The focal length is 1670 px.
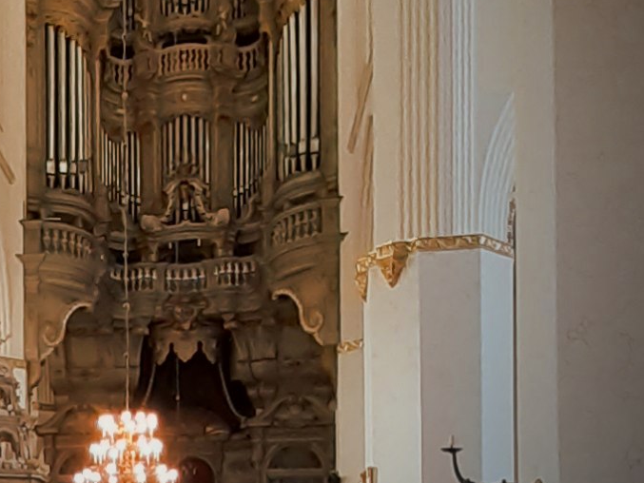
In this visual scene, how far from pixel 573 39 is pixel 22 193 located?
1395cm

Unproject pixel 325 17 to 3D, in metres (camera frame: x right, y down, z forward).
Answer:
(0.04, -2.46, 18.50)

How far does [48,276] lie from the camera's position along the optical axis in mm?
18690

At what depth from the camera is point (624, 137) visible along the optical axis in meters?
5.21

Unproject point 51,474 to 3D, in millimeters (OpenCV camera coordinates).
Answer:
(-3248, 2828, 20050)

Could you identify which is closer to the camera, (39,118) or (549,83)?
(549,83)

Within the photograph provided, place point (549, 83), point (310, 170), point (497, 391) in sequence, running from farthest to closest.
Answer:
1. point (310, 170)
2. point (497, 391)
3. point (549, 83)

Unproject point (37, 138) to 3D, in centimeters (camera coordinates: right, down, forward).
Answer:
(-325, -119, 1900)

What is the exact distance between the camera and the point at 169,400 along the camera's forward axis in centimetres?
2086

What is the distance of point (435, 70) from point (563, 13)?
6338 millimetres

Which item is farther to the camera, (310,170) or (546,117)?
(310,170)

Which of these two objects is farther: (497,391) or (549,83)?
(497,391)

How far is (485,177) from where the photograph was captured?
37.2 feet

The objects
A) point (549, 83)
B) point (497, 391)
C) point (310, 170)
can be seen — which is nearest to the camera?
point (549, 83)

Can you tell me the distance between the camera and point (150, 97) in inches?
816

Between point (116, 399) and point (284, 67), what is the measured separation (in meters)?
4.65

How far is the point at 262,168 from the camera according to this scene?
2019cm

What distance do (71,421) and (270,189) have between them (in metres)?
3.80

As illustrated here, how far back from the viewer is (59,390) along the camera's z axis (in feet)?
66.9

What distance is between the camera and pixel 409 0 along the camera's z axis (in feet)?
39.1

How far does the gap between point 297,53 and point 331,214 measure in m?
2.04

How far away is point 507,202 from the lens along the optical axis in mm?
11526

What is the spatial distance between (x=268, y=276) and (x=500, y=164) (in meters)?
8.48
